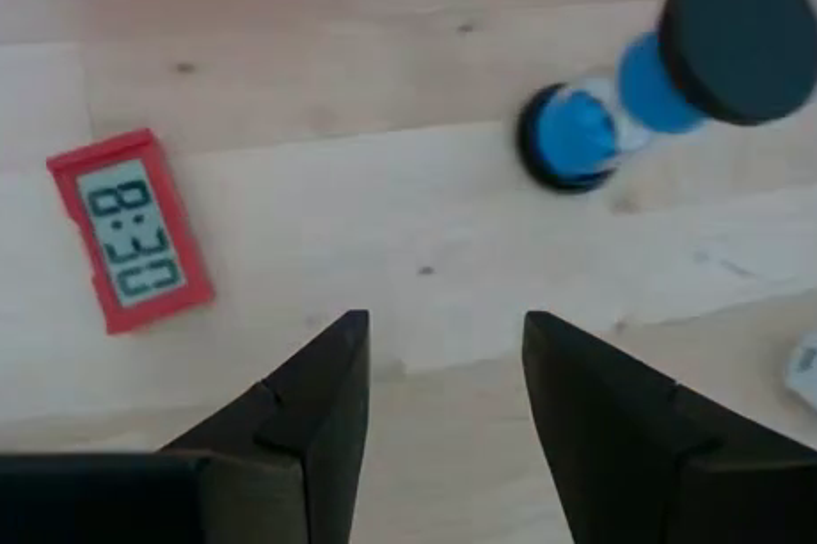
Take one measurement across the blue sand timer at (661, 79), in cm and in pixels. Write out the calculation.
Real span ≈ 10.4 cm
Opposite edges: (520, 150), (810, 5)
Span in the image = sqrt((810 - 520)^2 + (150 - 5)^2) = 324 px
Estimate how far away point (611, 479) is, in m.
0.072
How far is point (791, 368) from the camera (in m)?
0.249
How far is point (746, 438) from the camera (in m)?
0.061
